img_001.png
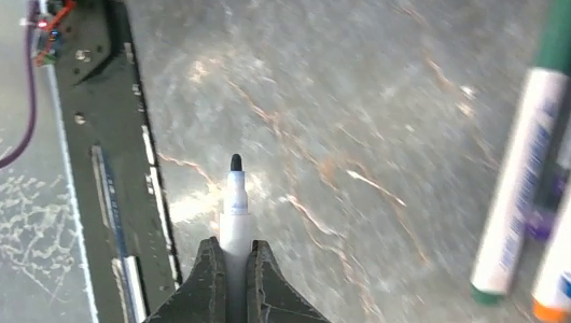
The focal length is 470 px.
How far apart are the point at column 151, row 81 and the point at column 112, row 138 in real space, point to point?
approx 63 millimetres
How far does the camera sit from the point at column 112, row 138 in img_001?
Looks like 369 millimetres.
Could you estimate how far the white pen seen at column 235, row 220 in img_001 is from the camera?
Depth: 125 millimetres.
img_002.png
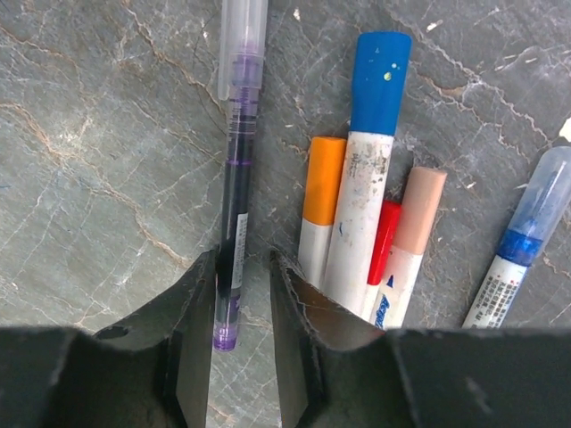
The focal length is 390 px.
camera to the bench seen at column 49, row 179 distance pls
138 millimetres or so.
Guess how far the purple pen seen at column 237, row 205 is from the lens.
I'd say 137 millimetres.
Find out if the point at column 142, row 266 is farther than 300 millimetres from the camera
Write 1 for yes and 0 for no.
0
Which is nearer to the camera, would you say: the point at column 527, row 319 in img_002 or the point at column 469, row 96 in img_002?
That's the point at column 469, row 96 in img_002.
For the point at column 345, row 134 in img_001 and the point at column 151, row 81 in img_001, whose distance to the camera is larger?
The point at column 151, row 81 in img_001 sits farther back.
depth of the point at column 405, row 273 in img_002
Roughly 147 millimetres from the viewpoint.
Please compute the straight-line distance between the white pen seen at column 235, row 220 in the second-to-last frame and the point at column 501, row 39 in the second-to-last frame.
The distance is about 140 millimetres.
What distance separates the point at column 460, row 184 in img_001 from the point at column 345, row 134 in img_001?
Straight line: 62 millimetres.
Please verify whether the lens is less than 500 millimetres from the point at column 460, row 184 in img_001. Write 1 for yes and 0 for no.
1
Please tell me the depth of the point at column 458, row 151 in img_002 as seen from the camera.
Looks like 147 millimetres.
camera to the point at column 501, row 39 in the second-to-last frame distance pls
Depth: 198 millimetres.
